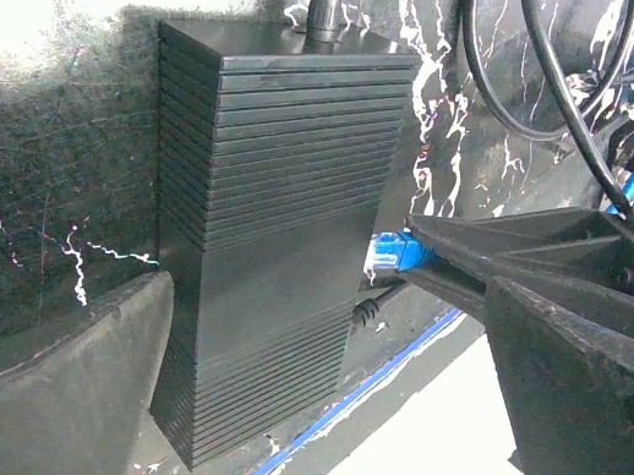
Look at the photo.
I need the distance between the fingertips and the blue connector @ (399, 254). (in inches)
2.2

